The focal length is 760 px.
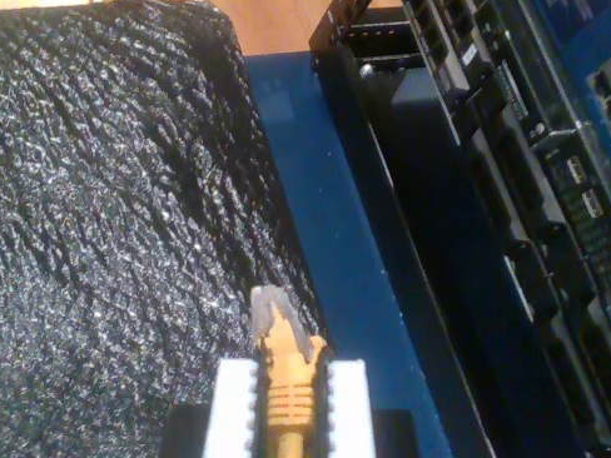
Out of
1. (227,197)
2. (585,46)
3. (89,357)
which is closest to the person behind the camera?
(585,46)

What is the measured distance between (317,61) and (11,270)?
0.302m

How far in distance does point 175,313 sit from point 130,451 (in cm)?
8.0

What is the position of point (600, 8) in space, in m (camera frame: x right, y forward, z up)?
(0.137, 0.356, 0.103)

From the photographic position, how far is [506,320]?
1.760 ft

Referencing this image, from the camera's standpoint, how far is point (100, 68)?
1.572 ft

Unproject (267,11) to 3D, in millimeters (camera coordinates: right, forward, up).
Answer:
(-84, 1669, 477)

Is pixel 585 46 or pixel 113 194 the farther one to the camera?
pixel 113 194

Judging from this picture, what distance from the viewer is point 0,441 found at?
39.6 centimetres

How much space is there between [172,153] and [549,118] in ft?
0.754

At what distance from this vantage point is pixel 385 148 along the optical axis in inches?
22.19

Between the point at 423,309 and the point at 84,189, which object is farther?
the point at 423,309

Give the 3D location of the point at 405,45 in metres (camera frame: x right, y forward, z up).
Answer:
(0.083, 0.632, 0.152)

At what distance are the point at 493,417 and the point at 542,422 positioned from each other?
31 millimetres

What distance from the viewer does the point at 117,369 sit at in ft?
1.409

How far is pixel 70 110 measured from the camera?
0.461 m

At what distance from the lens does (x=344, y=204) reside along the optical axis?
0.572 meters

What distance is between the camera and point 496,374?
51.6 cm

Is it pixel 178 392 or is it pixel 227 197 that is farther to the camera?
pixel 227 197

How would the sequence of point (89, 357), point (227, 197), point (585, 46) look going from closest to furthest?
point (585, 46) → point (89, 357) → point (227, 197)

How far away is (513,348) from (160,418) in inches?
9.67

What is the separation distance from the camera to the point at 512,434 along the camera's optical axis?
503 mm

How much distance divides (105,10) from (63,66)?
56mm
